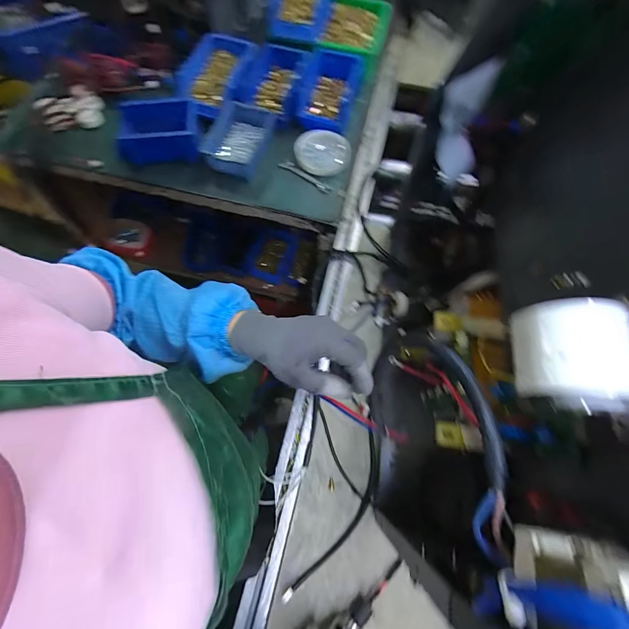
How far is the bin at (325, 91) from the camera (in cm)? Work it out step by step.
Edge pixels: (338, 51), (313, 129)
Real span across the view ≈ 18.1 cm
Span in the image = sqrt((338 - 313)^2 + (129 - 51)^2) = 82 px
Focal length ≈ 320 px
Distance = focal length * real span / span in the image = 320 * 18.1 / 82 = 70.6 cm
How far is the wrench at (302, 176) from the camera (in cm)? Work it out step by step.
Edge pixels: (281, 162), (330, 191)
Real span across the view ≈ 12.0 cm
Span in the image = sqrt((330 - 281)^2 + (191 - 162)^2) = 57 px
Distance = focal length * real span / span in the image = 320 * 12.0 / 57 = 67.4 cm
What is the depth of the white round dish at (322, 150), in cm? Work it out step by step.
Edge pixels: (293, 153), (351, 153)
Real span across the view ≈ 12.3 cm
Span in the image = 351 - 293 = 58 px
Distance = focal length * real span / span in the image = 320 * 12.3 / 58 = 67.9 cm
